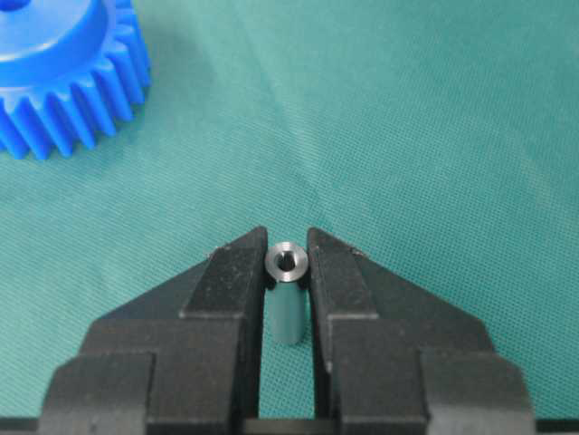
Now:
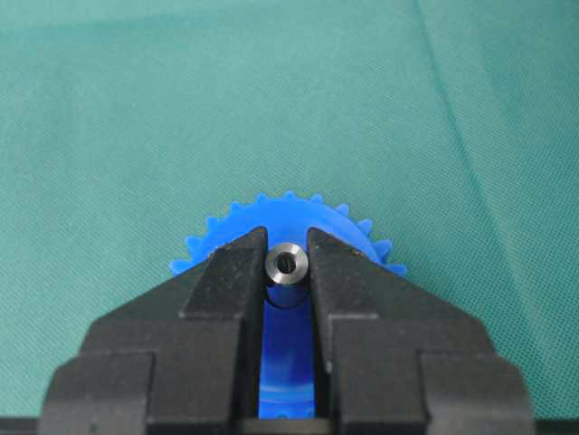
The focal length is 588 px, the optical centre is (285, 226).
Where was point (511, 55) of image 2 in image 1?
out of view
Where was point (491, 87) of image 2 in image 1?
out of view
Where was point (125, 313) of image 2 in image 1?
on the gripper
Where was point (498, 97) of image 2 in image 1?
out of view
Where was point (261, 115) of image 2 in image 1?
out of view
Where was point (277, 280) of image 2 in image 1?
moved
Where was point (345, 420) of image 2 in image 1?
on the gripper
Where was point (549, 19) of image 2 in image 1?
out of view
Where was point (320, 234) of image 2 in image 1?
on the gripper
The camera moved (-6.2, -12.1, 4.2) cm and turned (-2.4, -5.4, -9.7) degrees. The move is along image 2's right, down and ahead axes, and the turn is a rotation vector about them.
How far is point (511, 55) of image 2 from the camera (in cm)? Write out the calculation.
Same point in image 1: out of view, so can't triangulate
Depth by eye ≈ 26.5 cm
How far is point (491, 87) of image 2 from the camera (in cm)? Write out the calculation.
Same point in image 1: out of view, so can't triangulate
Depth by eye ≈ 25.7 cm
